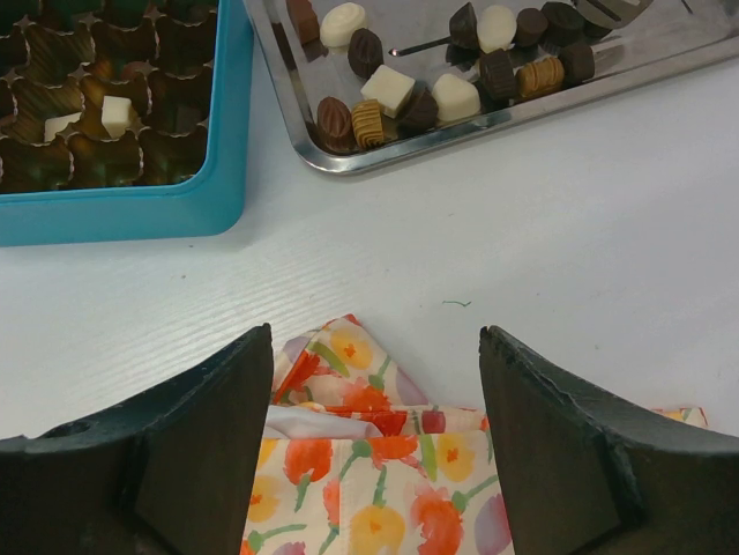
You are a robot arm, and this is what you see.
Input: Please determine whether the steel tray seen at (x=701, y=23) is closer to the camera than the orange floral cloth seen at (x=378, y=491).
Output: No
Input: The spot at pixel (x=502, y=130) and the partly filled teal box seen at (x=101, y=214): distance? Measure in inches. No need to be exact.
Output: 10 in
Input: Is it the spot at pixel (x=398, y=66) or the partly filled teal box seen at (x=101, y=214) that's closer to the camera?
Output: The partly filled teal box seen at (x=101, y=214)
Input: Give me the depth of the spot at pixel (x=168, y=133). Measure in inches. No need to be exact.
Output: 12 in
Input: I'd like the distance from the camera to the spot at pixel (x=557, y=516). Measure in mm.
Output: 84 mm
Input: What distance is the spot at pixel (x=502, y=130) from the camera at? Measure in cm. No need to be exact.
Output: 34 cm
